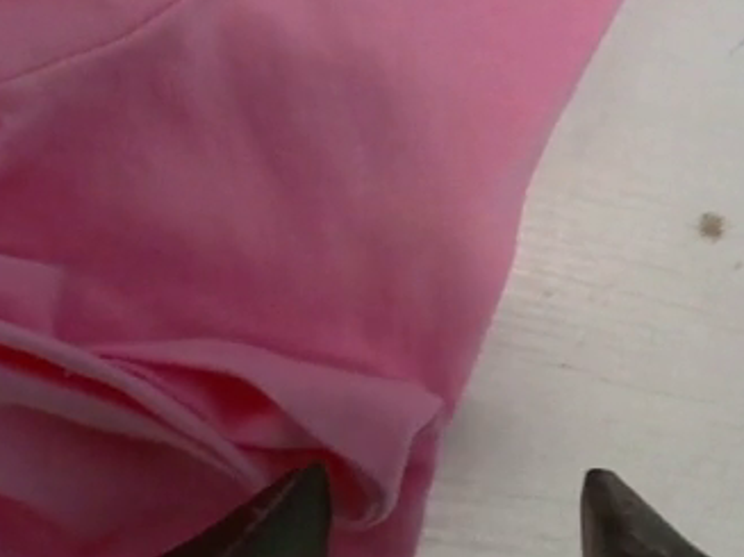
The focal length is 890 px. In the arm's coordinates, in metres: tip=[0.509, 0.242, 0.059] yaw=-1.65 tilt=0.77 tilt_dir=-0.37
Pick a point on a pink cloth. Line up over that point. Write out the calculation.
Pink cloth: at (158, 126)
Spot straight below the gripper: (428, 463)
Offset right in the picture: about -0.046 m
Offset up in the picture: about 0.060 m
Picture right, in the arm's axes = (cos(yaw), sin(yaw)) = (cos(-1.65), sin(-1.65)) = (-0.079, -0.997)
Picture up, in the arm's axes = (-sin(yaw), cos(yaw)) = (0.997, -0.079)
Move = offset right * picture right + offset up * picture up = -0.046 * (-0.079, -0.997) + 0.060 * (0.997, -0.079) = (0.063, 0.041) m
New position = tip + move = (0.509, 0.242) + (0.063, 0.041) = (0.572, 0.283) m
Length of the move = sqrt(0.063^2 + 0.041^2) = 0.075 m
Lined up already (within 0.02 m)? 0.075 >= 0.02, so no
